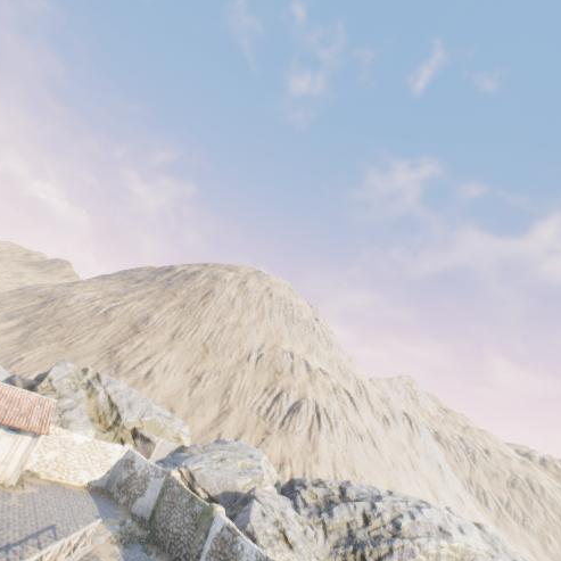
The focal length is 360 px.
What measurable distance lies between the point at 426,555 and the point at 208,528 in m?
11.5

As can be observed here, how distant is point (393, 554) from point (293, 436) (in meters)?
31.8

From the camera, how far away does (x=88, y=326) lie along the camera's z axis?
6376cm

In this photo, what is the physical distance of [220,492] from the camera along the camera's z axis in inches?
926

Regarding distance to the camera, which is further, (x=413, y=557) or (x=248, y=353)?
(x=248, y=353)

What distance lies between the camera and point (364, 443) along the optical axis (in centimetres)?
5796

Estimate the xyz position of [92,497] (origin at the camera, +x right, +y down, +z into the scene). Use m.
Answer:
(-12.24, 14.23, 23.75)

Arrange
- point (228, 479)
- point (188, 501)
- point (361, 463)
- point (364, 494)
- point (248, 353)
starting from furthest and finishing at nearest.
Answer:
point (248, 353) → point (361, 463) → point (364, 494) → point (228, 479) → point (188, 501)

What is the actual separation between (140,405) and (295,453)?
23.5m

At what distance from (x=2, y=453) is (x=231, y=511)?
13.4m

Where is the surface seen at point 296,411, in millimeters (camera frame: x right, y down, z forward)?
(2250, 19495, 54054)

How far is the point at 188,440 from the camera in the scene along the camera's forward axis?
1316 inches

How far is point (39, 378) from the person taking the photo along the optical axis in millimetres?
34972

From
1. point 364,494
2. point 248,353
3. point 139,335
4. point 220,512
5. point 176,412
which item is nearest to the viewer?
point 220,512

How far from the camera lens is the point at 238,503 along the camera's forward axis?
71.1 ft

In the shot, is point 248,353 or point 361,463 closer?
point 361,463

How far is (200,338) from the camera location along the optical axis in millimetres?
67553

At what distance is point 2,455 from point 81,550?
867 cm

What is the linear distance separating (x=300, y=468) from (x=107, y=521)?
94.5 feet

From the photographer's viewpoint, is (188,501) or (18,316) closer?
(188,501)

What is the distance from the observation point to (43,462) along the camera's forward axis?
79.0 feet

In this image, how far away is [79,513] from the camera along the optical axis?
20364mm

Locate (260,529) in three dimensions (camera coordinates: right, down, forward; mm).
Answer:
(-1076, 12777, 18814)
